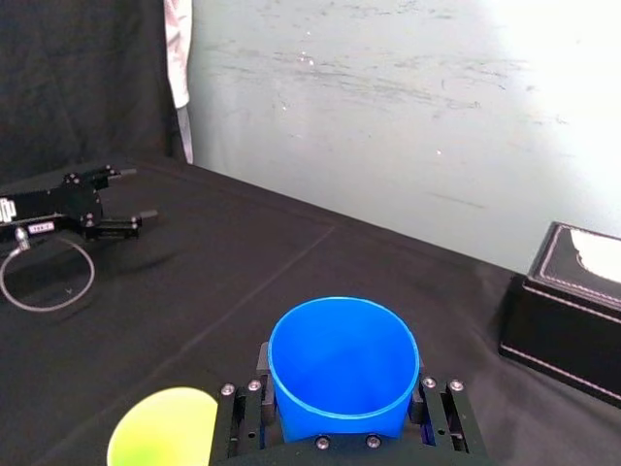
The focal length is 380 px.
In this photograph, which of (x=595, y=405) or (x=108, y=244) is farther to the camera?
(x=108, y=244)

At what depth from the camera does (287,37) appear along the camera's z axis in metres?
0.852

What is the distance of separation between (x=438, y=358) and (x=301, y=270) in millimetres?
198

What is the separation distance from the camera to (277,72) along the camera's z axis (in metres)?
0.909

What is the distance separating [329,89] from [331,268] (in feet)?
1.651

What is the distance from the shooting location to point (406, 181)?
815 millimetres

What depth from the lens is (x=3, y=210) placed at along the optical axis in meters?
0.372

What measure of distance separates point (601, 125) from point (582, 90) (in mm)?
60

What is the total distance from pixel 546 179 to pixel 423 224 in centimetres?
25.4

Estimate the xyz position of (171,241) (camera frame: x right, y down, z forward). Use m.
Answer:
(-0.206, 0.003, 0.548)

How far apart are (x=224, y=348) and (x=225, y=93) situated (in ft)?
2.780

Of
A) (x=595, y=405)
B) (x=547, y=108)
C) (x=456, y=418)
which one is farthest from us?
(x=547, y=108)

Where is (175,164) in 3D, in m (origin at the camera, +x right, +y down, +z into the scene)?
(-0.293, -0.157, 0.801)

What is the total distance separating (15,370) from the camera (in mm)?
353

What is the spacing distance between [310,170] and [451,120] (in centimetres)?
37.4

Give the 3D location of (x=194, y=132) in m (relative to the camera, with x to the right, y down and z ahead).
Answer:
(-0.376, -0.335, 1.196)

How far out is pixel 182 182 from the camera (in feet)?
2.372

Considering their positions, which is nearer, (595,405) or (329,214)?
(595,405)

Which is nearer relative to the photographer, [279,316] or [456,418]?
[456,418]

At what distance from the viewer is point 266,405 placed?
151 mm

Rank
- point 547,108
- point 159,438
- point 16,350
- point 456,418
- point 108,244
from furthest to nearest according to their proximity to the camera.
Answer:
point 547,108
point 108,244
point 16,350
point 159,438
point 456,418

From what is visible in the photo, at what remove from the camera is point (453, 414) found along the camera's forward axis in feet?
0.483

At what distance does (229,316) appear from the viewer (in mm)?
419
